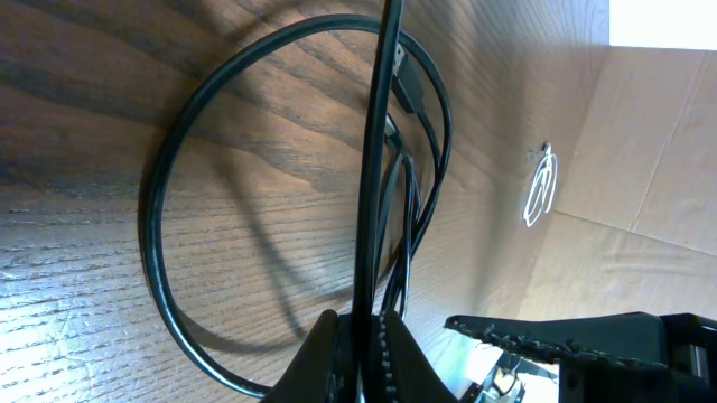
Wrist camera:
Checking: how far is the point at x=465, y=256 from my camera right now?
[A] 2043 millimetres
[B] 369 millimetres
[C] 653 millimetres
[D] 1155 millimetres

B

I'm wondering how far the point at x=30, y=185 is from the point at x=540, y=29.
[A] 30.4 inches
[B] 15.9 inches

B

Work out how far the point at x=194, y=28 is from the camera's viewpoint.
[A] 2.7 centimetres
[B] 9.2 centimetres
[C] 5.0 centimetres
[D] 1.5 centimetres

B

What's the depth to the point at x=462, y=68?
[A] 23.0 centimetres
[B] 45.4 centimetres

A

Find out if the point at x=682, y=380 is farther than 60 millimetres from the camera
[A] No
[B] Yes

B

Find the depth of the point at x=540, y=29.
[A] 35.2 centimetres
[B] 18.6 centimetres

A

